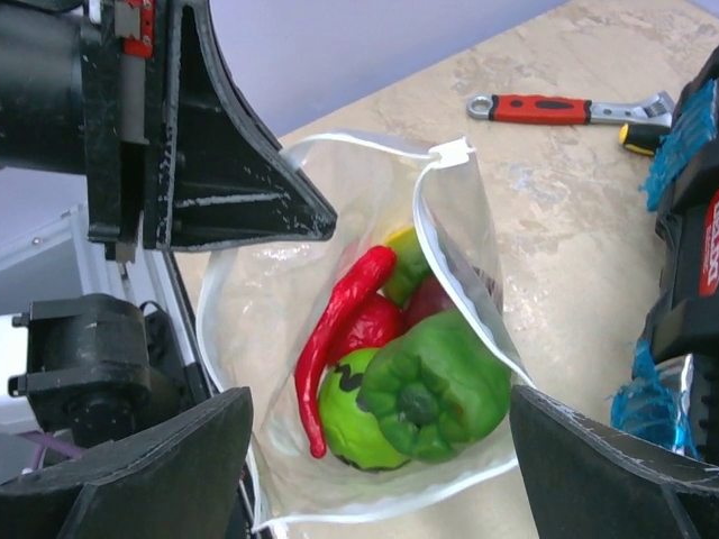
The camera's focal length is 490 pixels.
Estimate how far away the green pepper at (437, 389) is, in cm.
25.1
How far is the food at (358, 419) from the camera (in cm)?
30.3
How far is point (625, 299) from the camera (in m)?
0.425
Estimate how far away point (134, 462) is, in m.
0.080
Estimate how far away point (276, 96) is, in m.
0.581
